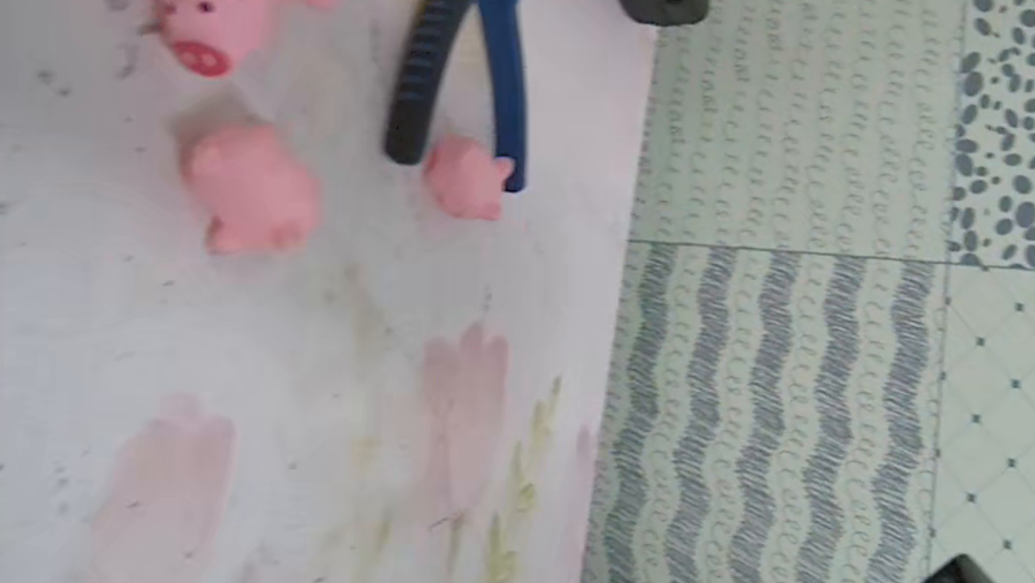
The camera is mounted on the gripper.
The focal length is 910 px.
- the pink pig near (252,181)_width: 33mm
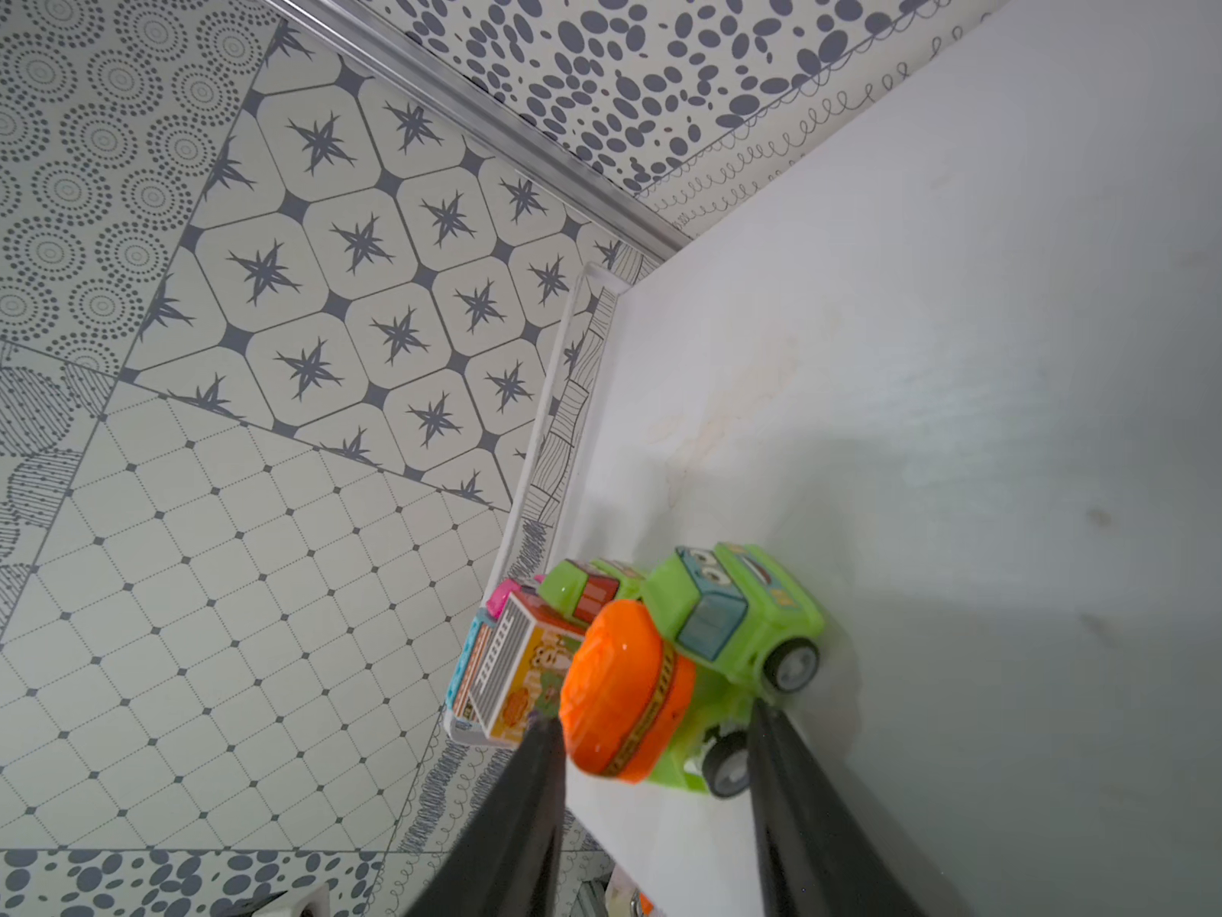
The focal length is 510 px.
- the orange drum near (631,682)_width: 25mm
